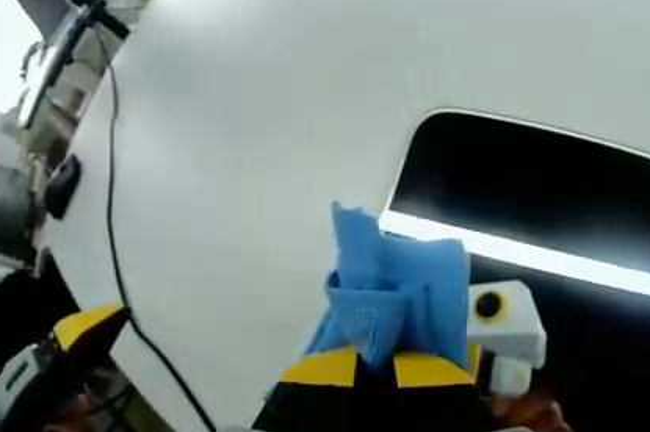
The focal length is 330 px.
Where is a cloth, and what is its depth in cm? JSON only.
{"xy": [395, 288], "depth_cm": 11.1}
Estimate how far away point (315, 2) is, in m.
0.233
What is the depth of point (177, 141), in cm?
24.3
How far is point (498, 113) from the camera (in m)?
0.149
